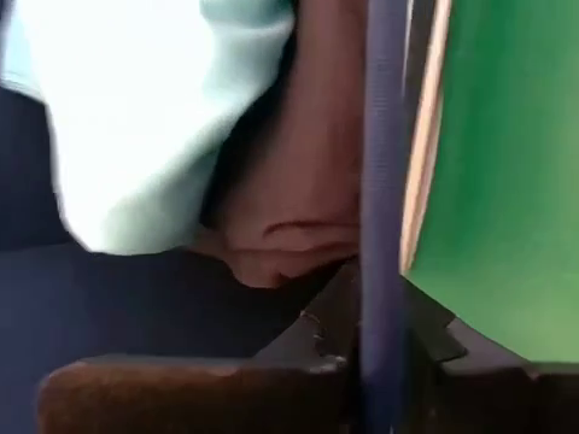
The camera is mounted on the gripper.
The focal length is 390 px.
Prompt: Guess how far point 261,399 is from the lens.
Response: 3.6 cm

Prompt: Say the depth of point 346,298.
Response: 8.4 cm

Prompt: Between point 560,154 and point 305,375, which is further from where the shot was taken?
Response: point 560,154

Prompt: What's the distance from my viewpoint to point 88,382?
Response: 3.7 cm

Prompt: Let me check the distance from point 555,295 to point 261,399.
Response: 27.6 cm

